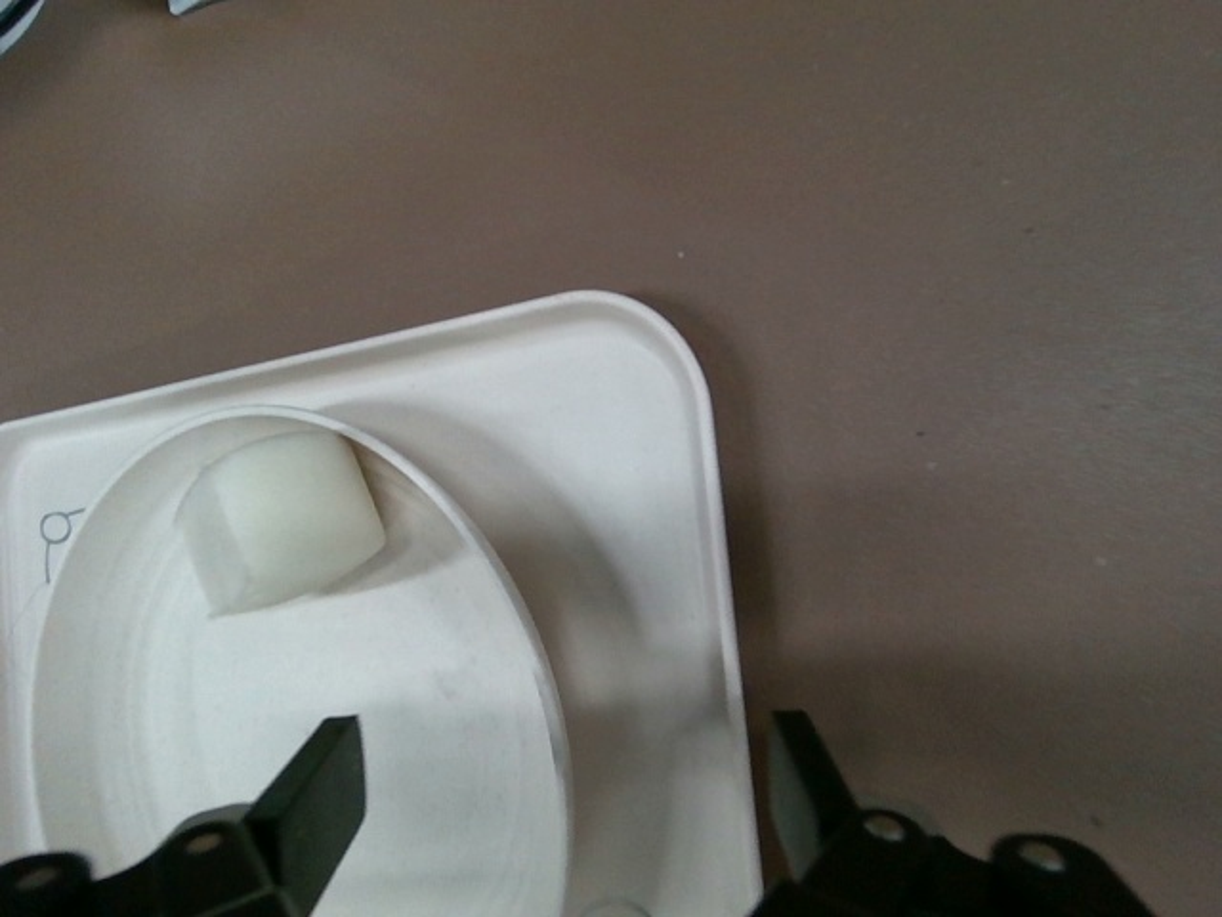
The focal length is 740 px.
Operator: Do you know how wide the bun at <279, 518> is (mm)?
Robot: Around 49 mm
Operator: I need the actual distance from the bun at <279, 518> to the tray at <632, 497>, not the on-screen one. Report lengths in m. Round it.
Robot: Around 0.09 m
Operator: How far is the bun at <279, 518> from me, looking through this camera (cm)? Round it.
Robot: Around 19 cm
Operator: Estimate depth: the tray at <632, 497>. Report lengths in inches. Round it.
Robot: Around 8 in
